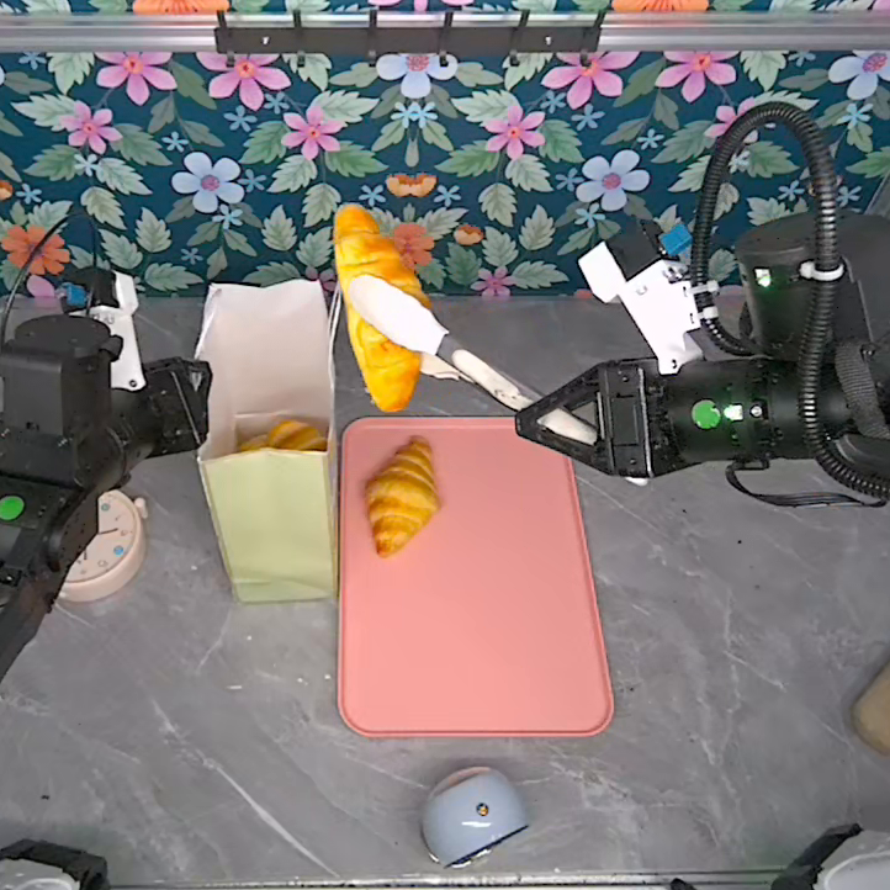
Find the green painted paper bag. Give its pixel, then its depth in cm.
(268, 450), 76.1 cm
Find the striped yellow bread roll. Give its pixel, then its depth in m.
(289, 434), 0.952 m
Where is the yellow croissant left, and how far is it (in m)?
(402, 492), 0.985 m
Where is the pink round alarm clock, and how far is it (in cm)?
(106, 568), 95.1 cm
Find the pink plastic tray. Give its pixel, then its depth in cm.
(469, 607), 96.6 cm
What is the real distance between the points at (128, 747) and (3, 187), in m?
0.684
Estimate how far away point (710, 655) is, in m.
0.925
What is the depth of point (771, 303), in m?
0.442
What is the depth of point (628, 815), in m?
0.829
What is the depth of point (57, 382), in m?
0.532
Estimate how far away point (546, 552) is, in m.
0.981
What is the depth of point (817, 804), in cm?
83.7
